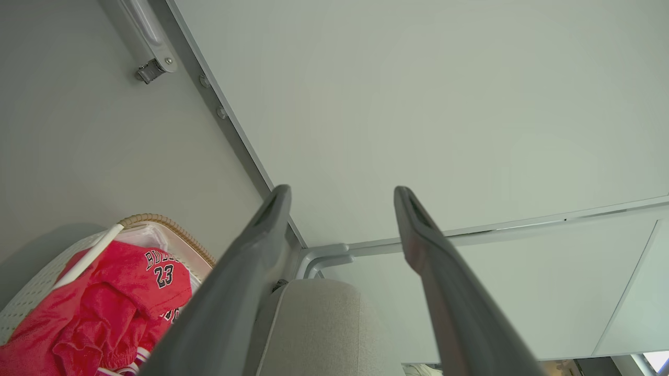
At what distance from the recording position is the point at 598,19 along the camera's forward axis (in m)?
0.46

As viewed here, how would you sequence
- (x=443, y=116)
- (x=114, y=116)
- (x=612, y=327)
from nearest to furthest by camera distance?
(x=114, y=116), (x=443, y=116), (x=612, y=327)

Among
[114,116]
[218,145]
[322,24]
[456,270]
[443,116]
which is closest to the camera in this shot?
[456,270]

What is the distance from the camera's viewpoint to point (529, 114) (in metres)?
0.59

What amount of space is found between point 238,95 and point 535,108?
28.74 inches

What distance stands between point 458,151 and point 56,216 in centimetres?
82.5

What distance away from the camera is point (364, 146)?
70.7 cm

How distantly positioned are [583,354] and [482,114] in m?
1.39

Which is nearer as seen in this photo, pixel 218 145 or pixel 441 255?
pixel 441 255

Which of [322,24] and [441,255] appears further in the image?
[322,24]

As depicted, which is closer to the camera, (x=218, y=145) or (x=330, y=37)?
(x=330, y=37)

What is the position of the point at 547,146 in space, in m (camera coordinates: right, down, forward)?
(0.538, -0.082, 0.626)

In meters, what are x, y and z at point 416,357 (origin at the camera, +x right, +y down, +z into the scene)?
(0.444, 0.964, 1.337)

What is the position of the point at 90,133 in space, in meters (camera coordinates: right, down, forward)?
(-0.425, -0.079, 0.427)

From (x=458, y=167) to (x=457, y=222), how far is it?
21.6 centimetres

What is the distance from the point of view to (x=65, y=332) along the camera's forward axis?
24.4 cm

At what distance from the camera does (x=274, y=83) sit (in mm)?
639

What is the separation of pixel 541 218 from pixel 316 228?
716 millimetres

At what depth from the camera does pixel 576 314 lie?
100.5cm

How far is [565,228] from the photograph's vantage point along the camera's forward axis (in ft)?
2.51

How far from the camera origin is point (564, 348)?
45.71 inches

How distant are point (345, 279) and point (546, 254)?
0.73 meters

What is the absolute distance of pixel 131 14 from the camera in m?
0.46
